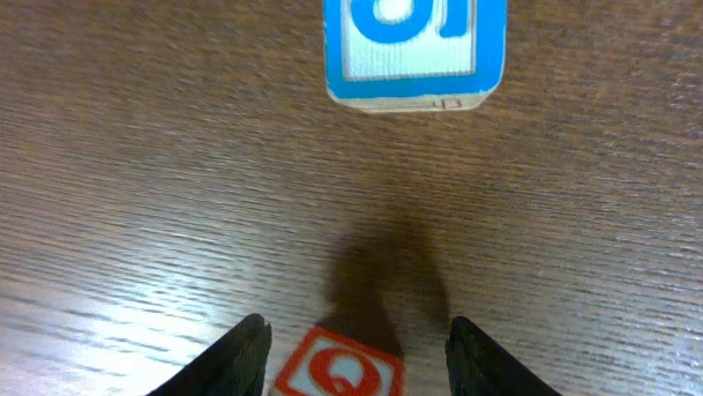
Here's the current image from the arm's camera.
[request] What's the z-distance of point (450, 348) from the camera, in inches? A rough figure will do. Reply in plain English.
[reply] 4 inches.
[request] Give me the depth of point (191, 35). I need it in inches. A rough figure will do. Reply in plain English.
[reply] 4 inches from the camera.
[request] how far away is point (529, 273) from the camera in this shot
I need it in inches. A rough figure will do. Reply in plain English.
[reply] The camera is 4 inches from point (529, 273).
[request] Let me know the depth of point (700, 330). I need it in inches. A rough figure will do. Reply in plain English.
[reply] That's 4 inches.
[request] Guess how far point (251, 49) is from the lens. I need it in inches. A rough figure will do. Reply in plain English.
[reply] The depth is 4 inches.
